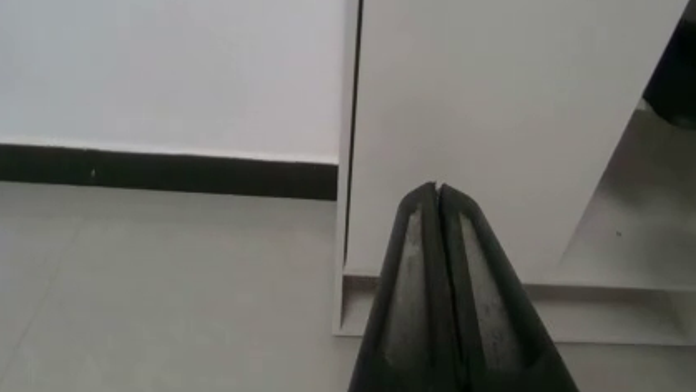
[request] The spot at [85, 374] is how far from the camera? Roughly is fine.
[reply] 65 centimeters
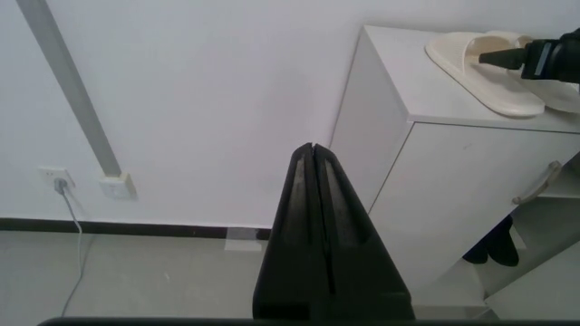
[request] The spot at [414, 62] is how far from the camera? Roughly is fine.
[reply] 41 centimeters
